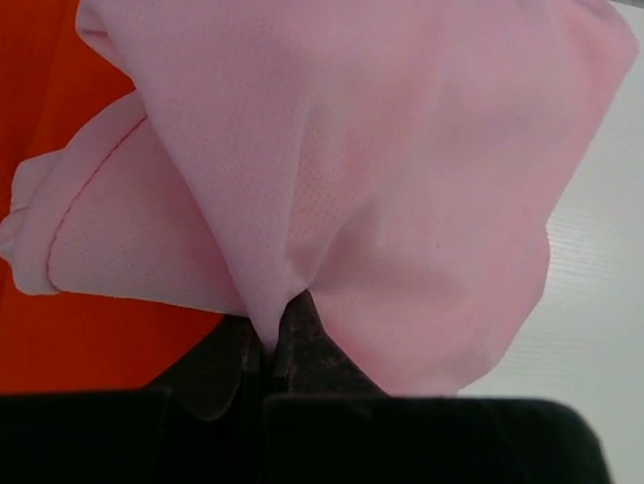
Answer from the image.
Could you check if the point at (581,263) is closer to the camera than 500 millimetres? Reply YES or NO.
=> YES.
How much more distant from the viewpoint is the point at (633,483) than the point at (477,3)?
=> Approx. 208 millimetres.
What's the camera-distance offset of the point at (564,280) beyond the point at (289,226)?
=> Approx. 214 millimetres.
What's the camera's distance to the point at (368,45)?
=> Approx. 131 millimetres.
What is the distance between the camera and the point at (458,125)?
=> Approx. 156 millimetres.
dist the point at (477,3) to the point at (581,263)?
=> Approx. 233 millimetres.
